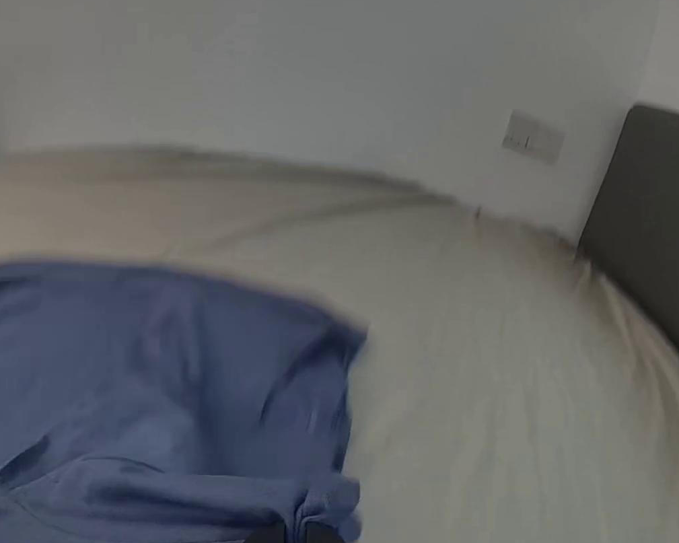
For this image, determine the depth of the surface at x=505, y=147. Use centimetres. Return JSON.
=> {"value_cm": 101.8}
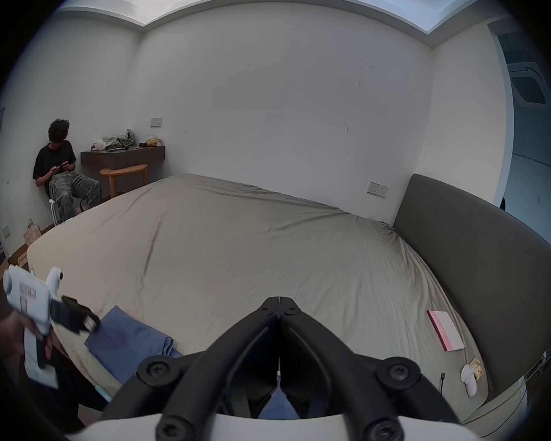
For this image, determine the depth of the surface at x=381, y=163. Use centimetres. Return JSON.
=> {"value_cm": 117.3}
